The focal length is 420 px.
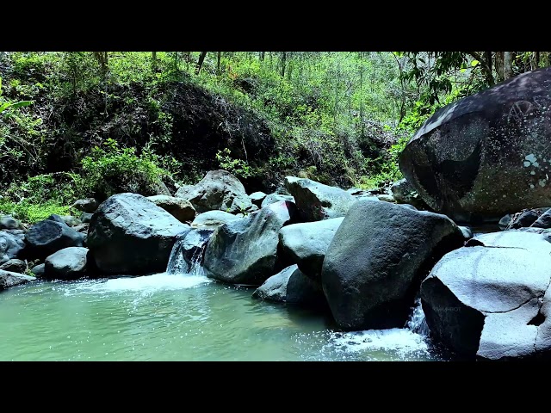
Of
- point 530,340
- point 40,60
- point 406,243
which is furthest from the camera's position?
point 40,60

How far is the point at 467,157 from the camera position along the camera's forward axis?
4730mm

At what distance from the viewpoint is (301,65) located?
19.1m

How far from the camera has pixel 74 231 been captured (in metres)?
7.38

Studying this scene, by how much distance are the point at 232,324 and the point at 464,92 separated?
5.01m

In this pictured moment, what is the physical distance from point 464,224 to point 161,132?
10074 millimetres

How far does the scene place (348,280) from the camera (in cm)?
387

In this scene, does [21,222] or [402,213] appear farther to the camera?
[21,222]

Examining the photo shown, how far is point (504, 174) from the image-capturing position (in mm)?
4488

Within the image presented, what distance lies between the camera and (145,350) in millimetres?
3562

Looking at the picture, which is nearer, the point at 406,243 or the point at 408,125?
the point at 406,243

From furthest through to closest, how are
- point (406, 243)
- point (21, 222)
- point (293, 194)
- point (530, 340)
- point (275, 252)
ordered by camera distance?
1. point (21, 222)
2. point (293, 194)
3. point (275, 252)
4. point (406, 243)
5. point (530, 340)

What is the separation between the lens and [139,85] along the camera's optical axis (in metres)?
13.4

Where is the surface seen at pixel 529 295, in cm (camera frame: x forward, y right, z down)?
(272, 165, 58)

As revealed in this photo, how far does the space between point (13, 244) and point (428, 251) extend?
6.50 m

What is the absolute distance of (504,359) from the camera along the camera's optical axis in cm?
247

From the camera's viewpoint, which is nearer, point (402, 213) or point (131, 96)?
point (402, 213)

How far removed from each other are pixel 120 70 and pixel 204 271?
946cm

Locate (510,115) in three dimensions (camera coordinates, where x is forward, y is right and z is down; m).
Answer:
(4.49, 2.52, -0.98)

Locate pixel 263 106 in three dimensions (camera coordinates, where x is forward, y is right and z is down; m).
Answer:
(16.20, -0.45, -3.89)

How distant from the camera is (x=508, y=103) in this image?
14.9ft

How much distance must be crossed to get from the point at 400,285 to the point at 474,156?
6.27 feet

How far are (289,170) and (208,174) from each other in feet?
13.2
